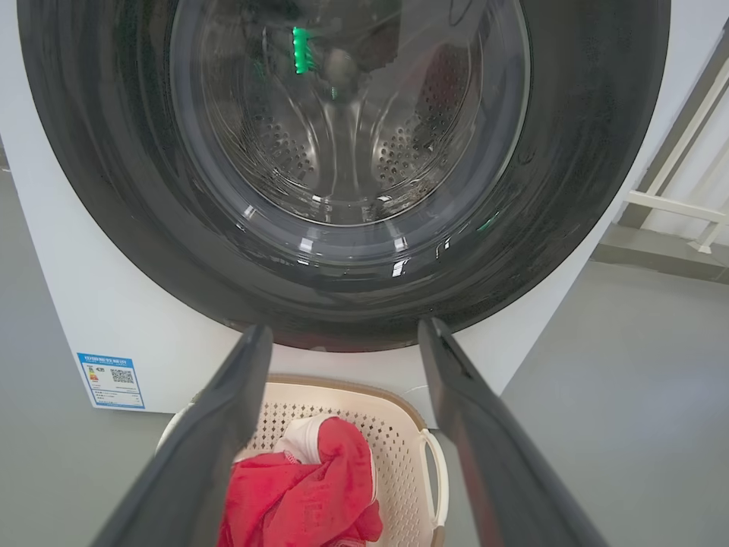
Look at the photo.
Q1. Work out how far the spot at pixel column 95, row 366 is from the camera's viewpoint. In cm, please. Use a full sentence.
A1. Measured from the camera, the spot at pixel column 95, row 366 is 43.7cm away.

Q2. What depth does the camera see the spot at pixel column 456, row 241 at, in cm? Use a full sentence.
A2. The z-distance from the camera to the spot at pixel column 456, row 241 is 35.4cm.

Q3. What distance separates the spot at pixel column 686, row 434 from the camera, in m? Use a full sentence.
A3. The range from the camera to the spot at pixel column 686, row 434 is 0.694m.

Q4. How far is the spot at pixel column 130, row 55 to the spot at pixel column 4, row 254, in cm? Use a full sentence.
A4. Measured in 3D, the distance from the spot at pixel column 130, row 55 to the spot at pixel column 4, row 254 is 64.7cm.

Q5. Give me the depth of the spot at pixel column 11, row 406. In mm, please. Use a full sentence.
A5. The distance between the lens and the spot at pixel column 11, row 406 is 472mm.

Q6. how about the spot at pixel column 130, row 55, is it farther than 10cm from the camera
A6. Yes.

